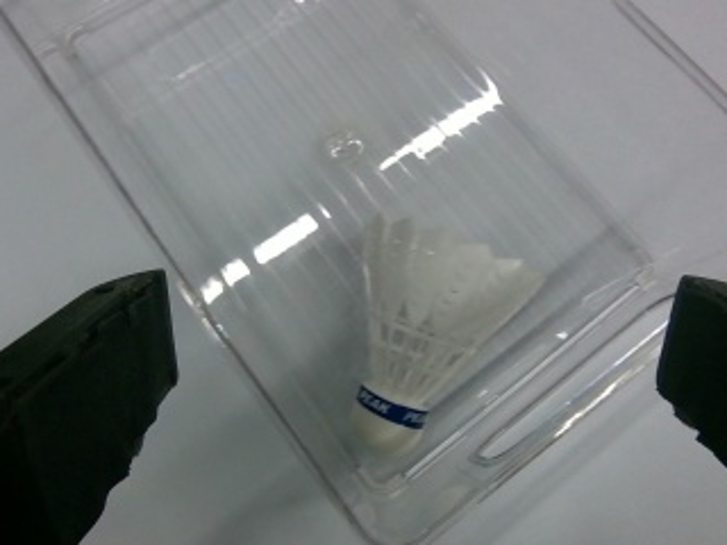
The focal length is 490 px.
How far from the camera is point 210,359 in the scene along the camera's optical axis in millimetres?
196

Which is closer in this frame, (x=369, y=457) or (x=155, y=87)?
(x=369, y=457)

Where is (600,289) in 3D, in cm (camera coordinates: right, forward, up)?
(10.0, 20.5, -0.7)

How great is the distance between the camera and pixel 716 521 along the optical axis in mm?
184

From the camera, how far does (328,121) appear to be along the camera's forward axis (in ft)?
0.727

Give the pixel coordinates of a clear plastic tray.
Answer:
[232, 137]

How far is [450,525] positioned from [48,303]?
0.181 m

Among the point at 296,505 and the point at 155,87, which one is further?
the point at 155,87

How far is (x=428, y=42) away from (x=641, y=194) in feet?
0.394

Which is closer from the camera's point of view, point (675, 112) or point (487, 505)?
point (487, 505)

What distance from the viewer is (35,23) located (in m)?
0.231

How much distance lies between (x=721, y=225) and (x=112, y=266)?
0.262 meters

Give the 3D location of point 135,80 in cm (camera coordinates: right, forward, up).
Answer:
(-10.4, 22.5, 8.8)

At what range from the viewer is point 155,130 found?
220 mm

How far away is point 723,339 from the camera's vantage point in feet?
0.247

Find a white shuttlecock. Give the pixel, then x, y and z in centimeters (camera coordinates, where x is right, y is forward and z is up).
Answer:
(423, 330), at (2.1, 17.2, -2.0)

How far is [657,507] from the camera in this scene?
0.185 m

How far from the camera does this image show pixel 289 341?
0.651 feet

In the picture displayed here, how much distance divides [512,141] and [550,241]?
49 mm
